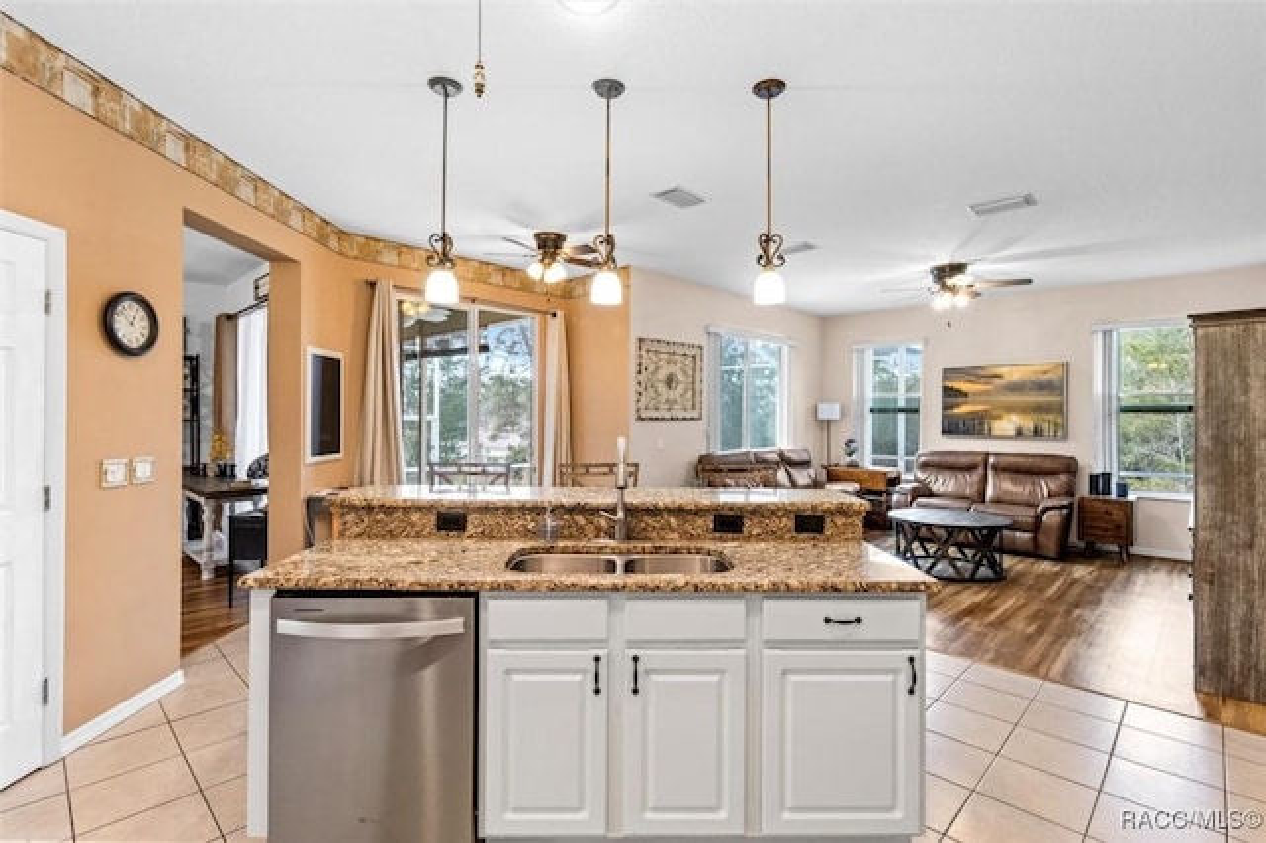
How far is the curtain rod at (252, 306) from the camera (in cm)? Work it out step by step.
Opposite edges: (230, 314), (268, 303)
Actual size ≈ 37.5 cm
Apparent size = √((268 − 230)² + (314 − 303)²) = 40 px
Focal length ≈ 610 px
Depth = focal length × actual size / apparent size = 610 × 37.5 / 40 = 571.9 cm
